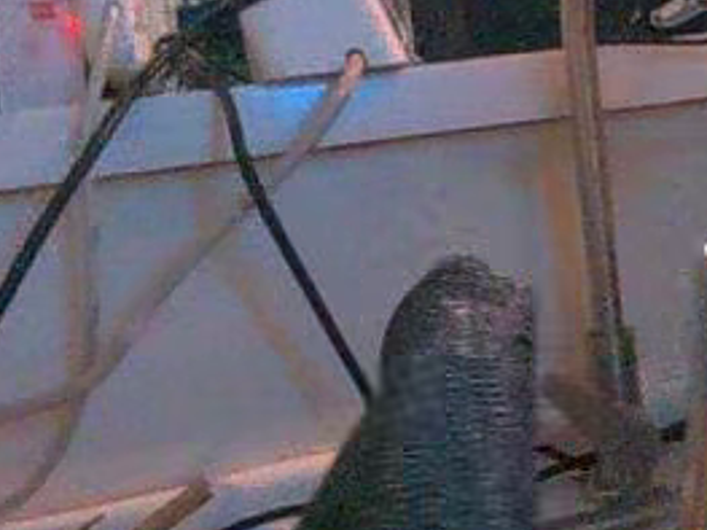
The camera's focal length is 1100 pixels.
Which is nearest the camera out of the point at (280, 65) and the point at (350, 493)? Reply in plain English.
Of the point at (280, 65) and the point at (350, 493), the shallower in depth is the point at (350, 493).
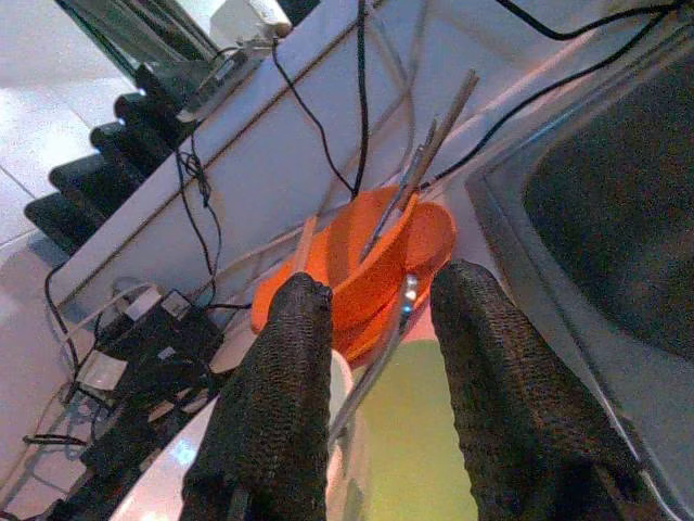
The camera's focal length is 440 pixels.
Which is nearest the camera out of the point at (576, 310) and the point at (298, 41)? Reply in plain English.
Of the point at (576, 310) and the point at (298, 41), the shallower in depth is the point at (576, 310).
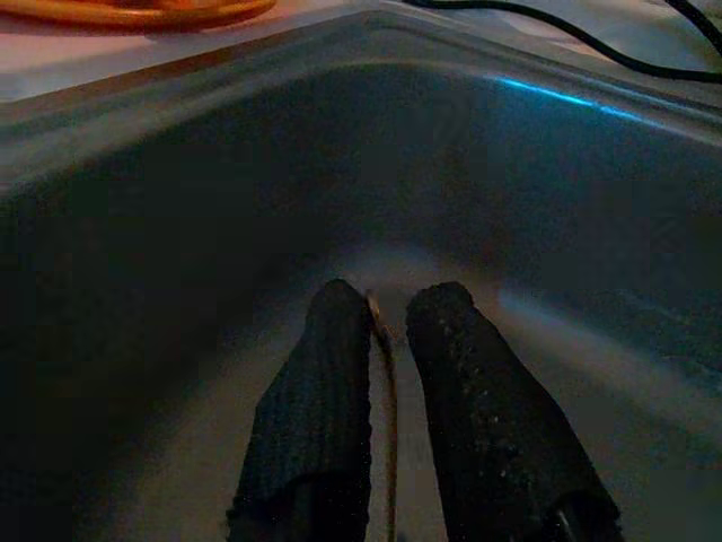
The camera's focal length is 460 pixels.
Which is nearest the camera out of the point at (455, 106) and the point at (124, 70)? Reply in plain English.
Of the point at (455, 106) and the point at (124, 70), the shallower in depth is the point at (124, 70).
